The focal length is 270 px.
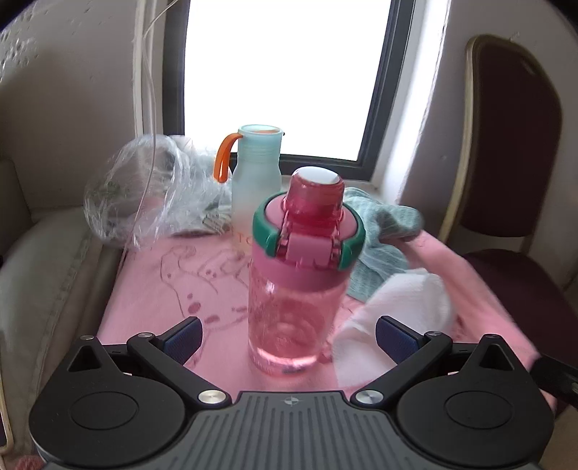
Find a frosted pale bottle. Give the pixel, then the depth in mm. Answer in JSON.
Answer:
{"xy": [256, 180], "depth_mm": 308}

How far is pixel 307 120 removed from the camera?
549 millimetres

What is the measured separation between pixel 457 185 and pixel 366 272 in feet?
0.867

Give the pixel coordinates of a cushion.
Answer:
(43,274)

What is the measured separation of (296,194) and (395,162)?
0.475 m

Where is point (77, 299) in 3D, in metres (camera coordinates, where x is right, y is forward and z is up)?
(-0.287, 0.270, -0.061)

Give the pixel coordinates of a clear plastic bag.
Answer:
(151, 191)

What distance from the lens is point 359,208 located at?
0.382 m

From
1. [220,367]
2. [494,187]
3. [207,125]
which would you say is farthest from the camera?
[207,125]

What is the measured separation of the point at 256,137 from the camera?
0.905 feet

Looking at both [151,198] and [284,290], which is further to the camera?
[151,198]

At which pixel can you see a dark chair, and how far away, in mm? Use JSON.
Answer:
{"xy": [512, 173], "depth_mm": 406}

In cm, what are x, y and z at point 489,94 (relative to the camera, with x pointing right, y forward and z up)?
(36.5, 32.8, 29.5)

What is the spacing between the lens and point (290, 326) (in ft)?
0.606

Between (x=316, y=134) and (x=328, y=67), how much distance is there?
163 mm

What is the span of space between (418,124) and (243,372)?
0.515 metres

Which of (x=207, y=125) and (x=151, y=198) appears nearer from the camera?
(x=151, y=198)

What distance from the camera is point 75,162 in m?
0.358

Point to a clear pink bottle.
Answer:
(296,289)

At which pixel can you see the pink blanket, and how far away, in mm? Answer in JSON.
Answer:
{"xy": [151, 296], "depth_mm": 284}

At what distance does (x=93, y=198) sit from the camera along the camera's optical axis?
322mm

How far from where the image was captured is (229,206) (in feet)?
1.213

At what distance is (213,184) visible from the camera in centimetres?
33.1
